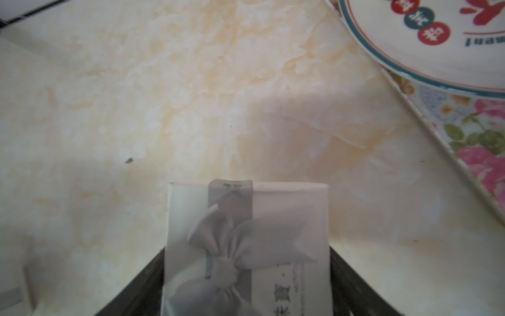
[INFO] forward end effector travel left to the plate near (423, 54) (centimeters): 8.4
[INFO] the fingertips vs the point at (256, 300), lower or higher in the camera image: higher
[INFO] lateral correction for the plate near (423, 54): right
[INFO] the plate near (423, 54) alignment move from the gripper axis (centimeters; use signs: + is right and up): 13.0, 9.0
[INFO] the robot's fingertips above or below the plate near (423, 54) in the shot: below
